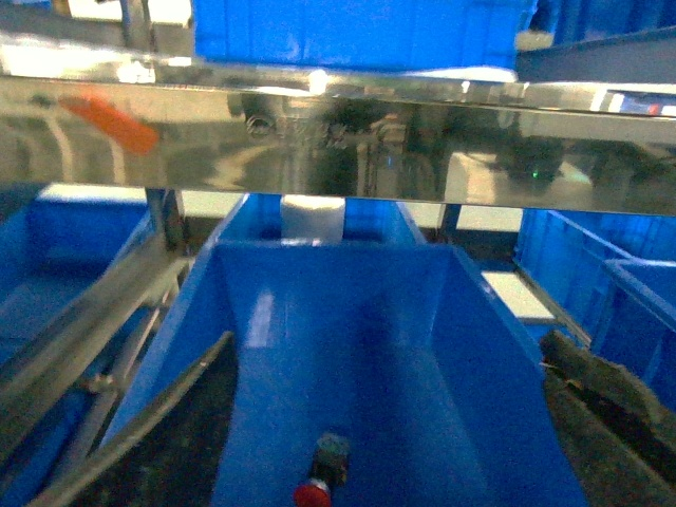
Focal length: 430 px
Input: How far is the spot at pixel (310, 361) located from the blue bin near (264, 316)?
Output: Approx. 95 mm.
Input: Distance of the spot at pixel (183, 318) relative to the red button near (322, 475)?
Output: Approx. 209 mm.
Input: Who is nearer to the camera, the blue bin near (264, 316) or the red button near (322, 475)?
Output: The red button.
